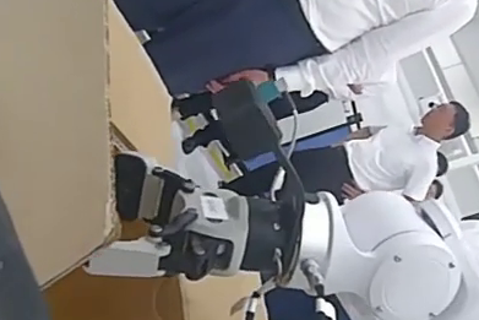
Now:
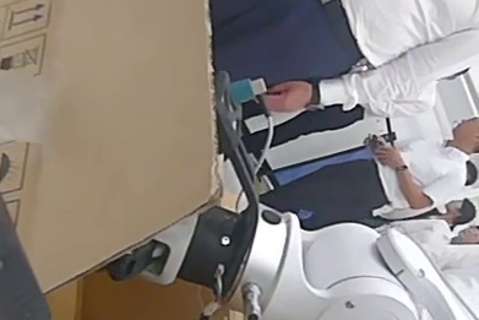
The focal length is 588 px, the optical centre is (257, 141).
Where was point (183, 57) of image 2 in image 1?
[89, 83]
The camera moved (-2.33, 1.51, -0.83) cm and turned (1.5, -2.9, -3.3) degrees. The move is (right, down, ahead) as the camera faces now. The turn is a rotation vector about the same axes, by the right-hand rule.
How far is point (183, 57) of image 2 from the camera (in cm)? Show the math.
Match in image 1: (89, 83)
Lens distortion: small
Corrected for the turn = (89, 83) rotated by (-1.5, 2.9, 3.3) degrees = (124, 91)
Disparity in x = 124 - 183 = -59 px
Pixels from centre = 124 - 257 = -133 px
Depth = (focal length * move right - pixels from centre * move ahead) / disparity = (588 * (-2.33) - (-133) * (-0.83)) / (-59) = (-1370.04 - 110.39) / (-59) = -1480.43 / (-59) = 25.1 cm
